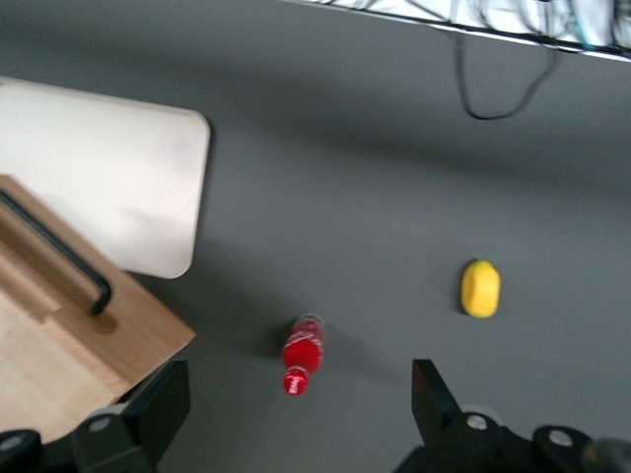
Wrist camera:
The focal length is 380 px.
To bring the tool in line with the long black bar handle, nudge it left.
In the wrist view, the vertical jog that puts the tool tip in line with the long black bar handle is 49 millimeters up.
